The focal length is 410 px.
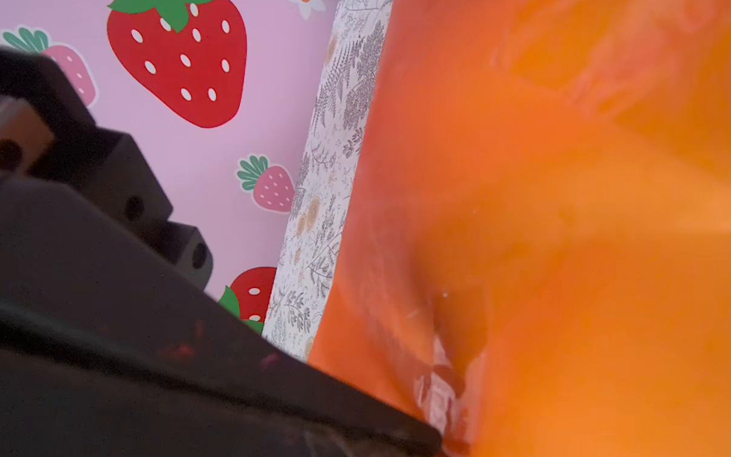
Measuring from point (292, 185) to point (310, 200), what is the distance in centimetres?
16.8

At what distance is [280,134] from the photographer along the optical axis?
2.192ft

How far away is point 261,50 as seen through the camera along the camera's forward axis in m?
0.660

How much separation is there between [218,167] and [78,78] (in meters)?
0.179

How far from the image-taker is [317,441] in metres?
0.066

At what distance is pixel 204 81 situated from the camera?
62.7 cm

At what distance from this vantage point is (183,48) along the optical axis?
0.617m

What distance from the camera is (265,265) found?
0.653 metres

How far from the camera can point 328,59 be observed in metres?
0.603

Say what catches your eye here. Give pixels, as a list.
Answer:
- paper [691, 288]

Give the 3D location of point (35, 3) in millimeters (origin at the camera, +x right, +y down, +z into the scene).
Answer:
(-383, -242, 556)

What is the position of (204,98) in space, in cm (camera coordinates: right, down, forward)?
(-22.1, -16.7, 62.6)

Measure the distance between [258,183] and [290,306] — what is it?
0.233m

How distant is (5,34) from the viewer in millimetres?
544
